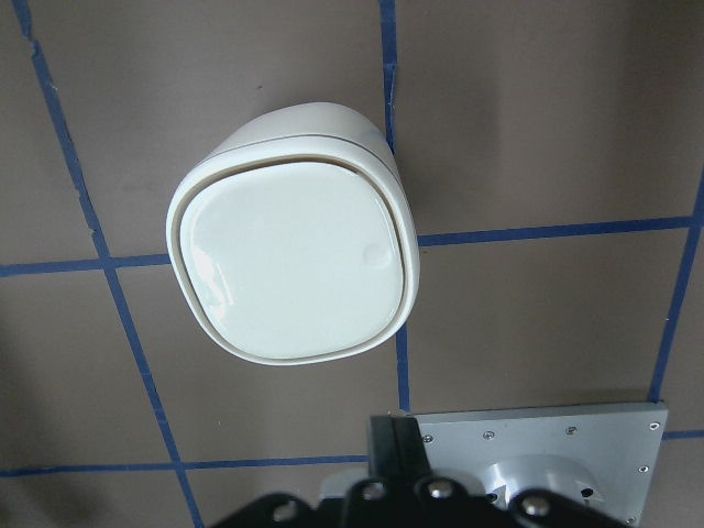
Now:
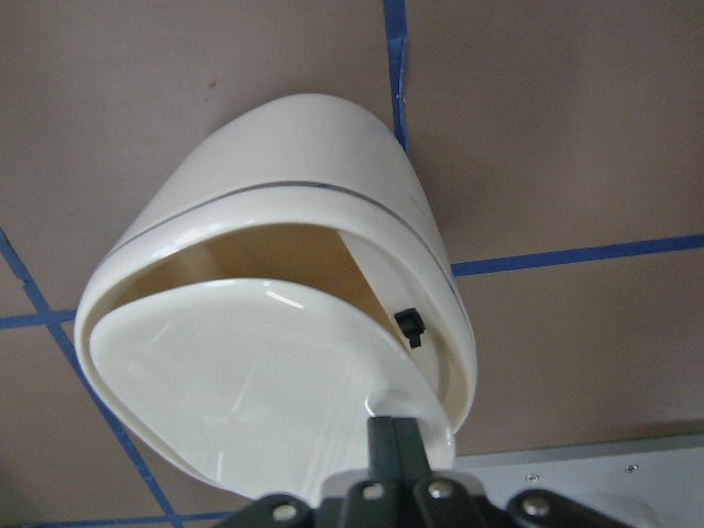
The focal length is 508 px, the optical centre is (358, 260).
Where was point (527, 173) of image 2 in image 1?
[480, 166]
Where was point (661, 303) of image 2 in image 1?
[585, 278]
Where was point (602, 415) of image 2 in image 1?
[544, 379]
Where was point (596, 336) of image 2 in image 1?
[536, 304]
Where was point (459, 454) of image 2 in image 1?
[427, 412]
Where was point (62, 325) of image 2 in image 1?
[116, 270]
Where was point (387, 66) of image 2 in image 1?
[382, 82]
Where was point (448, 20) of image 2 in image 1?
[425, 53]
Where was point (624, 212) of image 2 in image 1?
[552, 201]
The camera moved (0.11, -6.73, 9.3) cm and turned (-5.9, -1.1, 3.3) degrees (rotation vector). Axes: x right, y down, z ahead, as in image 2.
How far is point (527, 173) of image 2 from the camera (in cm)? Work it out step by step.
In image 1: (480, 166)
Lens distortion: small
Without the rotation = (480, 166) rotated by (5.9, 1.1, -3.3) degrees = (486, 103)
Parallax in y = 103 - 173 = -70 px
Pixels from centre = 103 - 260 = -157 px
Depth = (focal length · move down - pixels from centre · move ahead) / parallax = (508 · (-6.73) - (-157) · 9.3) / (-70) = (-3418.84 - (-1460.1)) / (-70) = -1958.74 / (-70) = 28.0 cm
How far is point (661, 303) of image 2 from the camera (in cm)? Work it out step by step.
In image 1: (585, 278)
Lens distortion: small
Without the rotation = (585, 278) rotated by (5.9, 1.1, -3.3) degrees = (597, 212)
Parallax in y = 212 - 303 = -91 px
Pixels from centre = 212 - 260 = -48 px
Depth = (focal length · move down - pixels from centre · move ahead) / parallax = (508 · (-6.73) - (-48) · 9.3) / (-91) = (-3418.84 - (-446.4)) / (-91) = -2972.44 / (-91) = 32.7 cm
